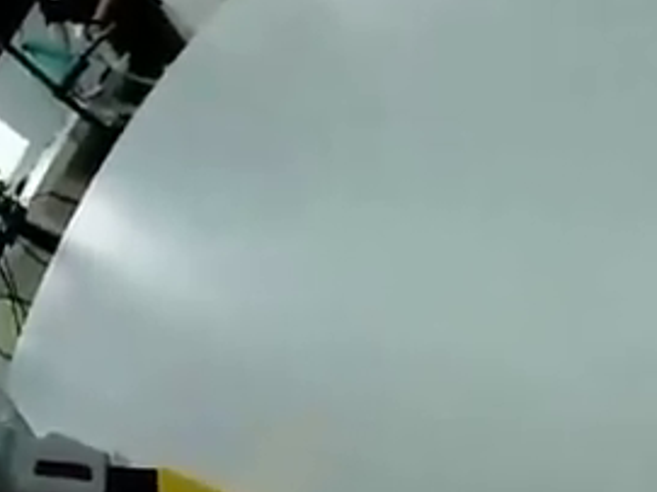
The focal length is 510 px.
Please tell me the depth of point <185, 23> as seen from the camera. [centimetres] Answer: 439.0 cm
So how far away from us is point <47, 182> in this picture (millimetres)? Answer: 1866 mm
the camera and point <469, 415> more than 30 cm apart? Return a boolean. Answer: false
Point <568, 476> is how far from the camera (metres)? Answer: 0.122 m
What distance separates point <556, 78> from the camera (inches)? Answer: 8.5 in
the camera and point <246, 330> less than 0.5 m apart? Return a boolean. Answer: true
